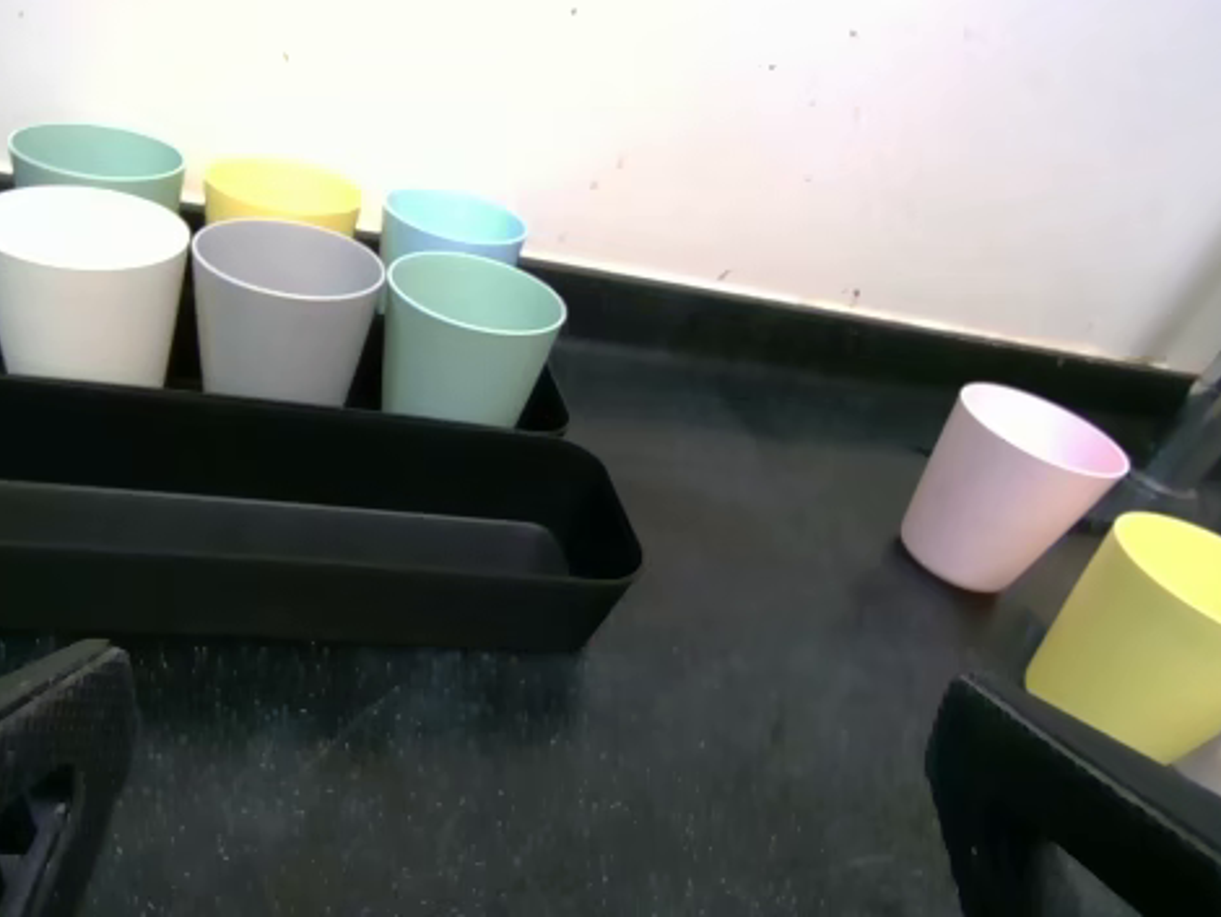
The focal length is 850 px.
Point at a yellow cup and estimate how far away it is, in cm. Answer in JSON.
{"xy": [1180, 629], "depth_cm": 29.4}
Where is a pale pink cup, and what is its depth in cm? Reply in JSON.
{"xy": [1014, 484], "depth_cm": 37.5}
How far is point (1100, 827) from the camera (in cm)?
7.1
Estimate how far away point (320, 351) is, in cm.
32.8
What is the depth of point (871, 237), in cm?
54.7
